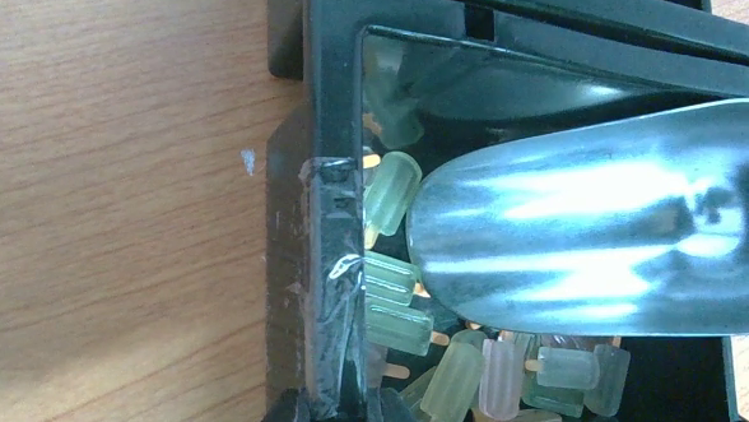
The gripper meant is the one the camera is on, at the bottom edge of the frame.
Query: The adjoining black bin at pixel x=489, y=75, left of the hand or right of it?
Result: right
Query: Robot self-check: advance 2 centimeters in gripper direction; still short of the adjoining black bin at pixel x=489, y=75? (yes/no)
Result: Yes.
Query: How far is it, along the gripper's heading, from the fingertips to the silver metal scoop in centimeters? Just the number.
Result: 5.3
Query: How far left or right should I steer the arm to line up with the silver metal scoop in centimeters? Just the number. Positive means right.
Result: 7.3
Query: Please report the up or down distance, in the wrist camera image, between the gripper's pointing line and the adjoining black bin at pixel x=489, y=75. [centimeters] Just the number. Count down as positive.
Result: -5.8
